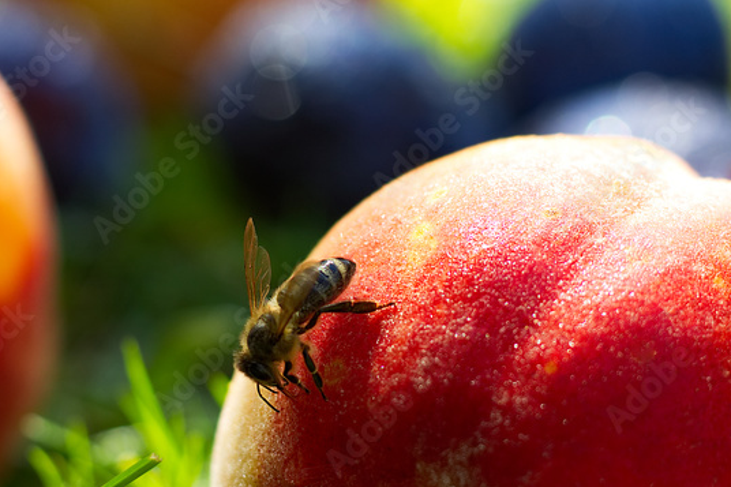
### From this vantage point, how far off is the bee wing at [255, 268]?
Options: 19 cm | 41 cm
19 cm

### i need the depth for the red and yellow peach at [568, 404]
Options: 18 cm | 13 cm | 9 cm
18 cm

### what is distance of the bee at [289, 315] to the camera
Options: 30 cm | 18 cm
18 cm

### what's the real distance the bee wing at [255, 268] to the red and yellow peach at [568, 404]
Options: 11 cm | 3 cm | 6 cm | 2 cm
3 cm

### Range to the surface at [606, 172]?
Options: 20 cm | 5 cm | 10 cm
20 cm

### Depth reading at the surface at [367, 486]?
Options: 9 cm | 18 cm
18 cm

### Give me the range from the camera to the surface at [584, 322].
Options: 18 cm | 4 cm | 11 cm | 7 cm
18 cm

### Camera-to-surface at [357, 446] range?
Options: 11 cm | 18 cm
18 cm

